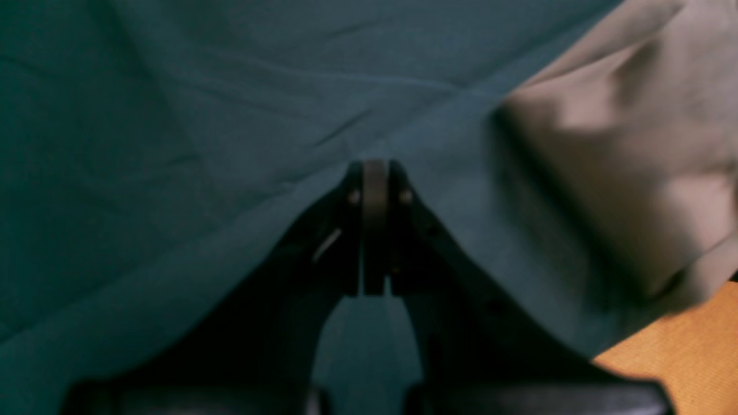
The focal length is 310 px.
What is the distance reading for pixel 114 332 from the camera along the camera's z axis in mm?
161

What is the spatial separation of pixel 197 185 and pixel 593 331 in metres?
0.23

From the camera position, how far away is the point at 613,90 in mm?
169

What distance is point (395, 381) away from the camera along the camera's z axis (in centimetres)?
16.8

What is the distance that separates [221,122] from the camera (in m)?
0.16

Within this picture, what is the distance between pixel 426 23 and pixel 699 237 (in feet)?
0.63

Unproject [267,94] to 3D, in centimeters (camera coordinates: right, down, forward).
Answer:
(-5.5, -6.0, 16.2)

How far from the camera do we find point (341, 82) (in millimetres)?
163

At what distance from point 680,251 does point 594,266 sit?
0.168ft

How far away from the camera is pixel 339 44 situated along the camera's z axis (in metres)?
0.16

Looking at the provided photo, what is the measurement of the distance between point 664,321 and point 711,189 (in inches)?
3.12

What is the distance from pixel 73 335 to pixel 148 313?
41 millimetres

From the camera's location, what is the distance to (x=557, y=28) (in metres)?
0.17

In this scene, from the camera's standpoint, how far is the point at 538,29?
16.7 cm

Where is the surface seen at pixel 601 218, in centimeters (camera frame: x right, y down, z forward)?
(12.5, 0.4, 17.1)

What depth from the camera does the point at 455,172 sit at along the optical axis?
0.17 m

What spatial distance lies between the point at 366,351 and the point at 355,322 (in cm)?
1.7

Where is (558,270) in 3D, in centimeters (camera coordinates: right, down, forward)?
(10.1, 3.3, 17.1)
